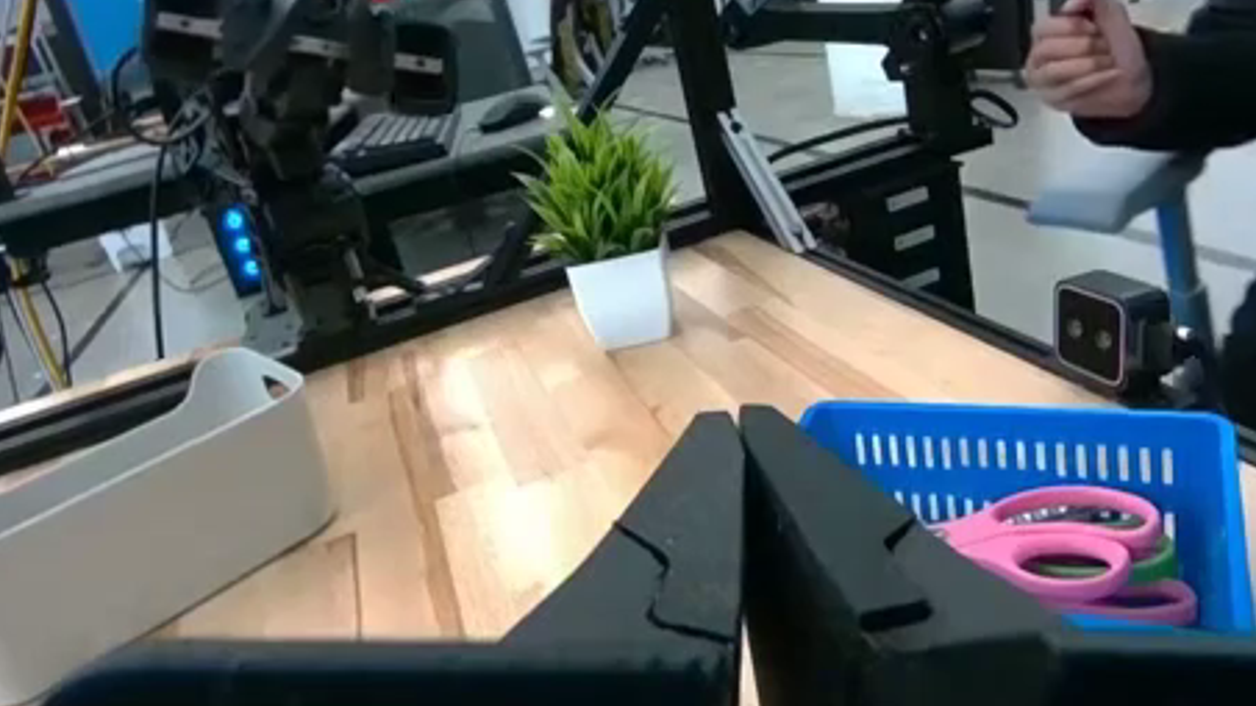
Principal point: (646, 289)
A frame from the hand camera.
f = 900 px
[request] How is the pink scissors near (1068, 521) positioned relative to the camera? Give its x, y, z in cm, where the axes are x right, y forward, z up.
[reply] (14.4, 30.7, -7.9)
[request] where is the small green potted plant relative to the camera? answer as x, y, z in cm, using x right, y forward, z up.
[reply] (-3.1, 58.6, 6.3)
